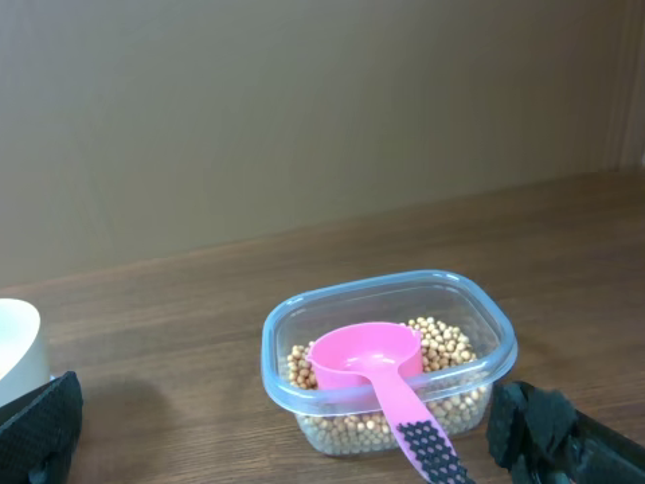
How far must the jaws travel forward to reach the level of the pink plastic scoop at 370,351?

Depth-wise, along the approach, the pink plastic scoop at 370,351 lies in front of the fingers by 18.8 centimeters.

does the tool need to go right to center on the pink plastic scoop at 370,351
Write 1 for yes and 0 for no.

1

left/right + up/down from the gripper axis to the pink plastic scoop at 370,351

The alignment correction needed for the pink plastic scoop at 370,351 in the tool frame is 5.6 centimeters to the right and 13.7 centimeters down.

